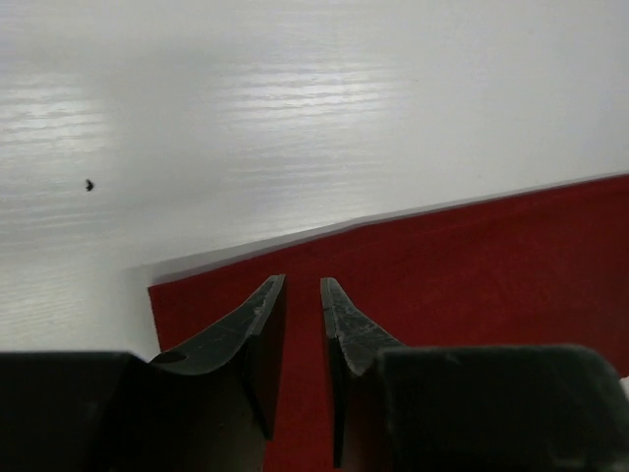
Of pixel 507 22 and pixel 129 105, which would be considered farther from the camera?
pixel 507 22

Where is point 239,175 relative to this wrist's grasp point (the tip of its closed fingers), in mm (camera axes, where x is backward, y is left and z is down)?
(-50, 35, -50)

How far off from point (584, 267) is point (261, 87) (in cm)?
32.5

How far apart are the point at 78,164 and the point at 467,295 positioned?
258mm

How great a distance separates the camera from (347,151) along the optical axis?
0.220 metres

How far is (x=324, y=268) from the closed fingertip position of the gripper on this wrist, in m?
0.083

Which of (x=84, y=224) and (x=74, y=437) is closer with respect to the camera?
(x=74, y=437)

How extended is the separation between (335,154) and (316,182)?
0.019 m

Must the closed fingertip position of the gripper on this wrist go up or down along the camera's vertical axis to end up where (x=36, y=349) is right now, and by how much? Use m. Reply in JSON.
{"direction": "down", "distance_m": 0.036}

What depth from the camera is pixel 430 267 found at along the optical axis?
0.263 meters

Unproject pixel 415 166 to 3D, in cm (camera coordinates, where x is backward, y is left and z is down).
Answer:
(-24.1, -6.1, -4.7)

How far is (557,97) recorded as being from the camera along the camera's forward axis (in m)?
0.274

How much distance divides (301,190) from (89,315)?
0.126m

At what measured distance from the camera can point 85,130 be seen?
0.547 feet

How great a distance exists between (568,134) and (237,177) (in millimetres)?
254

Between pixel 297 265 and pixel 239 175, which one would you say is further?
pixel 297 265

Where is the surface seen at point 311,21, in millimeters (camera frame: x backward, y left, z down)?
(-190, 3, -110)

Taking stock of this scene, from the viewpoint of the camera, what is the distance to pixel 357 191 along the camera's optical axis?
0.753ft

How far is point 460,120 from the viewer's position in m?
0.245

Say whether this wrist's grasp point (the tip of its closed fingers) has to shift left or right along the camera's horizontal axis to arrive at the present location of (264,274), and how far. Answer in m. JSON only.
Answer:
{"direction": "left", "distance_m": 0.024}

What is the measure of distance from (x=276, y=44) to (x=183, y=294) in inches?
5.31

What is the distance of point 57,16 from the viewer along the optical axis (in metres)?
0.151

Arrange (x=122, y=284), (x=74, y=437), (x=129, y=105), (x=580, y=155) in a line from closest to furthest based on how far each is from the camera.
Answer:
(x=74, y=437) → (x=129, y=105) → (x=122, y=284) → (x=580, y=155)

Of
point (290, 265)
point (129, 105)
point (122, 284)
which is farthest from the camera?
point (290, 265)

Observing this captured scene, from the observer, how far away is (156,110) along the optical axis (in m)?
0.175

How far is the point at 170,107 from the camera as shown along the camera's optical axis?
6.98 inches

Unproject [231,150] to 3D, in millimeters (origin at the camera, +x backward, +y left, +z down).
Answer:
(-194, 43, -46)
